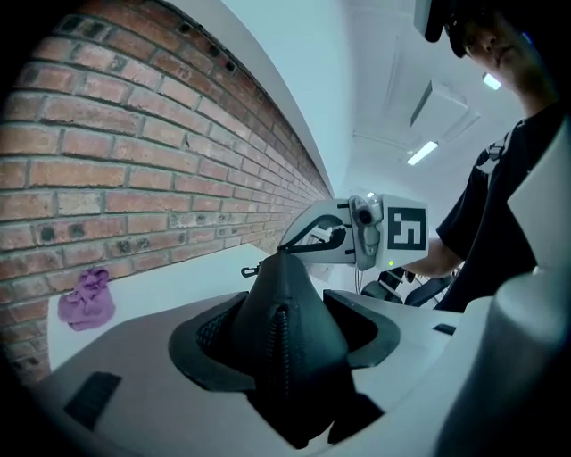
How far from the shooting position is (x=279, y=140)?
65.2 cm

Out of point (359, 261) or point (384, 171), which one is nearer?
point (359, 261)

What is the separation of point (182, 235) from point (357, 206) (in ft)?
1.588

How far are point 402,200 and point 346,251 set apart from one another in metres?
0.097

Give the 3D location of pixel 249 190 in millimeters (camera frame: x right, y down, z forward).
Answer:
(-165, -172, 607)

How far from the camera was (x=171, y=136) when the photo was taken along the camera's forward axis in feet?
0.798

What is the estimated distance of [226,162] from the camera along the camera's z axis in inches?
17.09

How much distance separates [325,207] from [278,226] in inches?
34.84

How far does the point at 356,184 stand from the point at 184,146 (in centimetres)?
481.2

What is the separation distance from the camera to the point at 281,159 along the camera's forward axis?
2.419 ft

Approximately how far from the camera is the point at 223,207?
0.506 m

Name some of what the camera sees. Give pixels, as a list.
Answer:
- glasses case [283,291]

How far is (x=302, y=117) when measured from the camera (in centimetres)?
49.6

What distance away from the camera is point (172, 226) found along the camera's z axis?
340 millimetres

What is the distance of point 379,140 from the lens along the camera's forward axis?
226.5 cm

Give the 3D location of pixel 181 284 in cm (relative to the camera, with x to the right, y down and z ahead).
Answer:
(-29.9, 16.6, 31.9)

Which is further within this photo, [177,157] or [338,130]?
[338,130]

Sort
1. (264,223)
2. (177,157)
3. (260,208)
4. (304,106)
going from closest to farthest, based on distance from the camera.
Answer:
1. (177,157)
2. (304,106)
3. (260,208)
4. (264,223)
